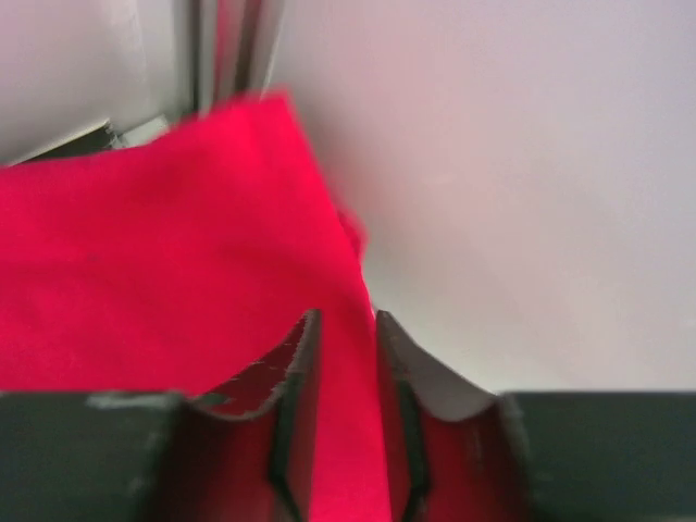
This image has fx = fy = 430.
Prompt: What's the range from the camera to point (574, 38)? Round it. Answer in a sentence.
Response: The distance between the lens and point (574, 38) is 3 inches.

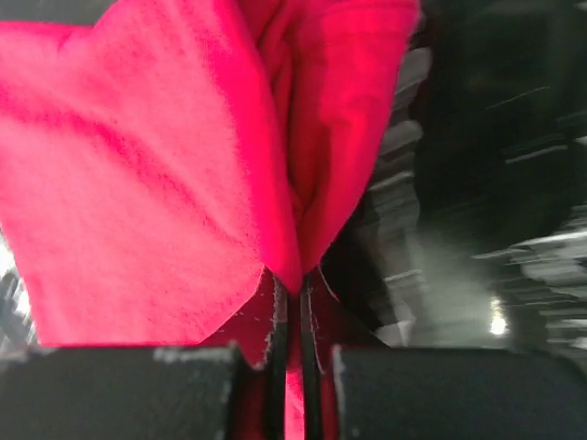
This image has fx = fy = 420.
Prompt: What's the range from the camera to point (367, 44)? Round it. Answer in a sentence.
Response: The distance between the lens and point (367, 44) is 4 inches.

